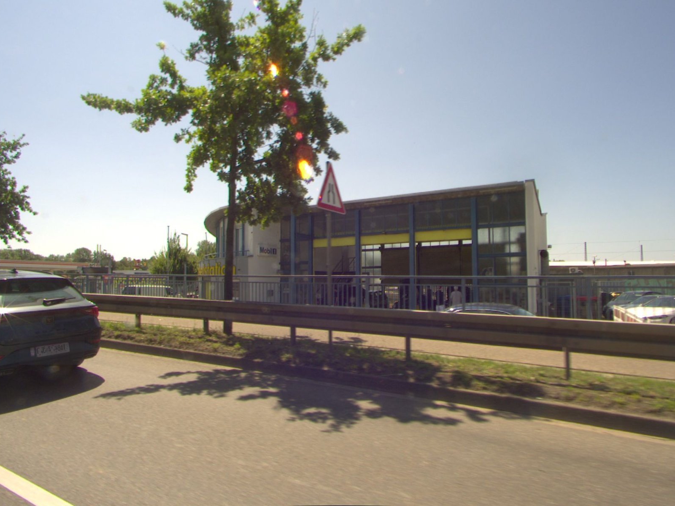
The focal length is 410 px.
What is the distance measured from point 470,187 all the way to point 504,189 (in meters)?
1.55

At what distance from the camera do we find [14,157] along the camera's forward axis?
1502cm

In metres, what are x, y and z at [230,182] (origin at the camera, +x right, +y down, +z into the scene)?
(-2.07, -1.32, 8.08)

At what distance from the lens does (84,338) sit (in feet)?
17.1

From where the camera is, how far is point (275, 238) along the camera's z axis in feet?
82.1

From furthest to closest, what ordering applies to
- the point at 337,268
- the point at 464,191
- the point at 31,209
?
the point at 337,268, the point at 464,191, the point at 31,209

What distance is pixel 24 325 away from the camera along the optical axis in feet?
15.4

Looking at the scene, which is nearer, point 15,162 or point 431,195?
point 15,162

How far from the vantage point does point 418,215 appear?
69.5ft

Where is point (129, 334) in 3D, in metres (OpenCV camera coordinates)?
(-3.94, 1.48, 7.85)

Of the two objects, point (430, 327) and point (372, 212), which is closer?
point (430, 327)

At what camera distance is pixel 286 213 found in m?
8.89

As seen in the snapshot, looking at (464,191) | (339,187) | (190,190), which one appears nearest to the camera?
(339,187)

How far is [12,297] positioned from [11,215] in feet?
41.0

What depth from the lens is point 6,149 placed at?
48.9 feet

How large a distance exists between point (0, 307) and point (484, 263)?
18.2 meters

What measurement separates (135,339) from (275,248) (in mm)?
17232

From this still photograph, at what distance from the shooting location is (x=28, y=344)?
15.3 ft

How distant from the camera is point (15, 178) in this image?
1497 centimetres

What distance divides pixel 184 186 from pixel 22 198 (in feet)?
28.6

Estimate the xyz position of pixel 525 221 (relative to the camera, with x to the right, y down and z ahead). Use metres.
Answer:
(8.47, -1.35, 18.57)

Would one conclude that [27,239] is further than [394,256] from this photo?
No

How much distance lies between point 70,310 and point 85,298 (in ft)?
1.18
